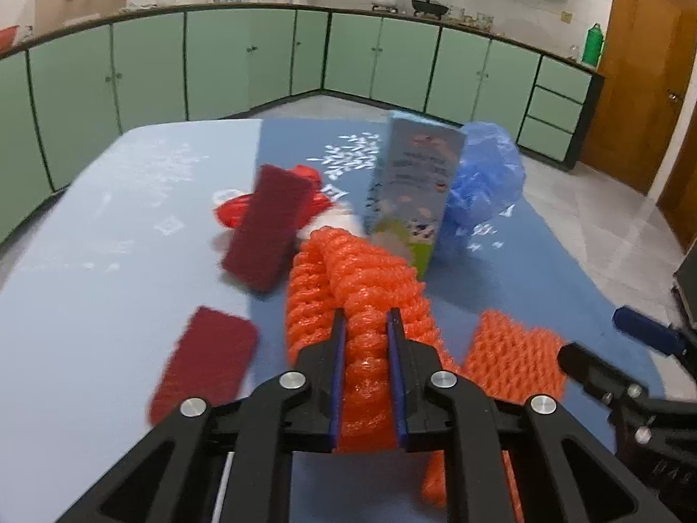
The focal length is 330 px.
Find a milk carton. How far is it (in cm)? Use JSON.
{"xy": [420, 153], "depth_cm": 19.9}
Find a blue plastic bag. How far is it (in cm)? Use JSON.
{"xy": [491, 175], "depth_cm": 20.7}
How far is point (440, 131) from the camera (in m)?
0.190
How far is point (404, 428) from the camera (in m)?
0.066
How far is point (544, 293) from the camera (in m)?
0.249
